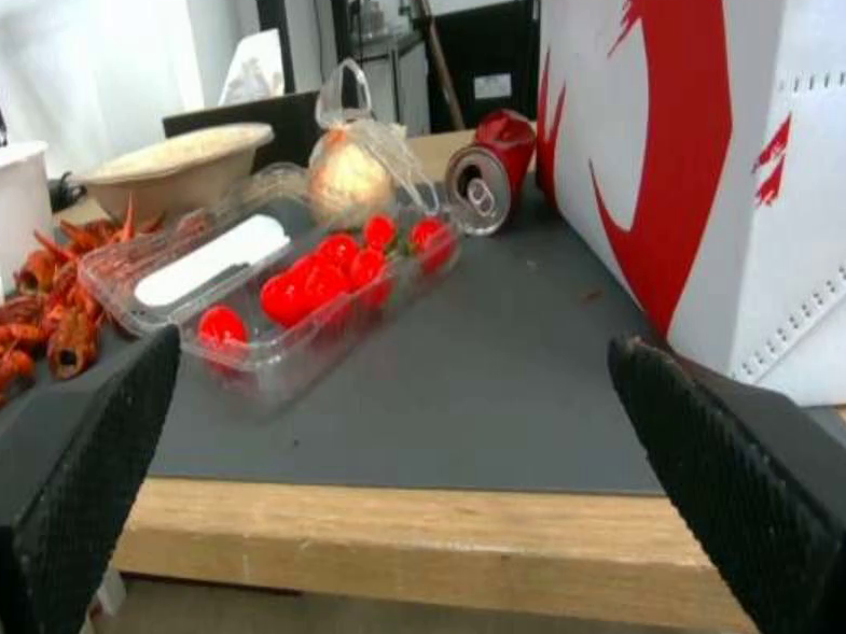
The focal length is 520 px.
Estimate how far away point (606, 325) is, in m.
0.283
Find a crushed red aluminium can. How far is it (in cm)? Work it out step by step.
Location: (487, 170)
Edge pixels: (450, 159), (522, 181)
Span in the image = sqrt((522 - 450)^2 + (181 - 159)^2) = 75 px
Actual span: about 5.7 cm
Depth = focal length * actual span / span in the image = 520 * 5.7 / 75 = 39.5 cm
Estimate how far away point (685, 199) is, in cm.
22.3
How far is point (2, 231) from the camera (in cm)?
47.7
